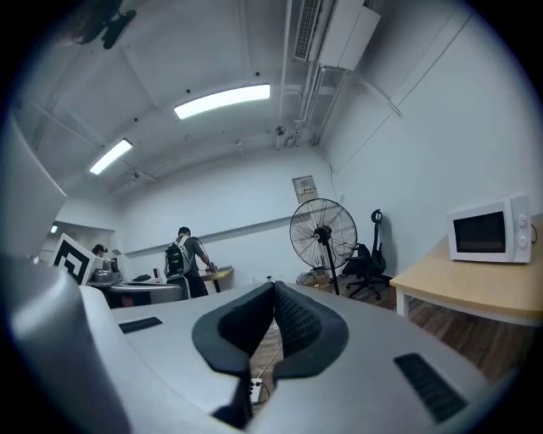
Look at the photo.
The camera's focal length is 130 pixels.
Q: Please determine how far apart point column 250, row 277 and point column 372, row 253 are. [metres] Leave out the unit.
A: 2.158
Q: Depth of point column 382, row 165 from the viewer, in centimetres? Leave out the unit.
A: 142.3
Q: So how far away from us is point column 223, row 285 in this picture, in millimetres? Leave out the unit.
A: 2370
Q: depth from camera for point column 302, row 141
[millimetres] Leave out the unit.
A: 2822
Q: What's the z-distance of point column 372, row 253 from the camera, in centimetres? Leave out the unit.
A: 151.4
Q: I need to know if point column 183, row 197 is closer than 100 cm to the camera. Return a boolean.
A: false
